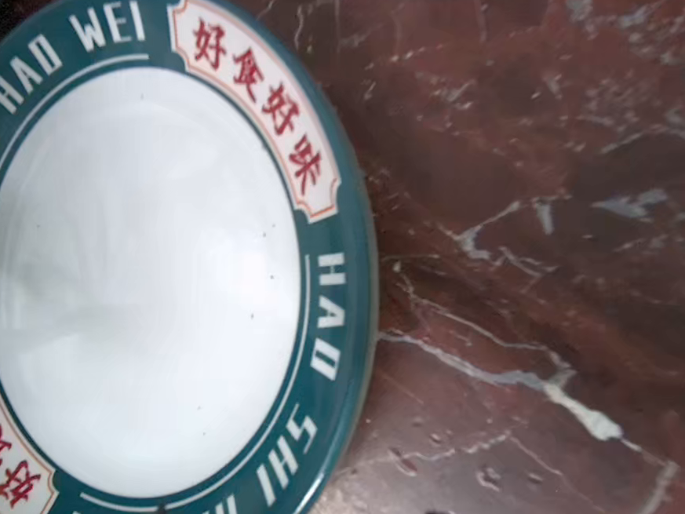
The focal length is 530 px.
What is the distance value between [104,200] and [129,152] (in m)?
0.021

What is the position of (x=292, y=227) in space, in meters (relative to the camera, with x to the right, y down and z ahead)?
(-0.017, -0.009, 0.170)

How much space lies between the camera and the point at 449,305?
171mm

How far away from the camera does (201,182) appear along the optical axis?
0.606 ft

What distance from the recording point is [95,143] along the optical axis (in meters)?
0.200

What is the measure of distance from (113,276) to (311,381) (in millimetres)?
90

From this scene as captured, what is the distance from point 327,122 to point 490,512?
11.9 centimetres

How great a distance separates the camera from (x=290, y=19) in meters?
0.189

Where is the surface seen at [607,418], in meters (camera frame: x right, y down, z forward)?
(0.072, 0.042, 0.158)

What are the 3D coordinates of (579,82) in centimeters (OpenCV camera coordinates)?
(6.8, -4.8, 16.0)

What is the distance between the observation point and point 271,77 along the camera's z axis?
16.1 cm

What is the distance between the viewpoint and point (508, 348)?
0.543 ft

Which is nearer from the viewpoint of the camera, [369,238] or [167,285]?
[369,238]

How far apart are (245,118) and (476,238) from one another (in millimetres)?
83

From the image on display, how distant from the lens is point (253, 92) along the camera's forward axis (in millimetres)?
169

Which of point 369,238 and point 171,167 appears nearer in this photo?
point 369,238

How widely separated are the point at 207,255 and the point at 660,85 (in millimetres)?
145

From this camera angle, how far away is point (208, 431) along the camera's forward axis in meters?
0.181

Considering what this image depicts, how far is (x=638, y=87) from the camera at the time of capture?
156mm

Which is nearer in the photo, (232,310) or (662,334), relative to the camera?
(662,334)

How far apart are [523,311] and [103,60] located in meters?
0.169
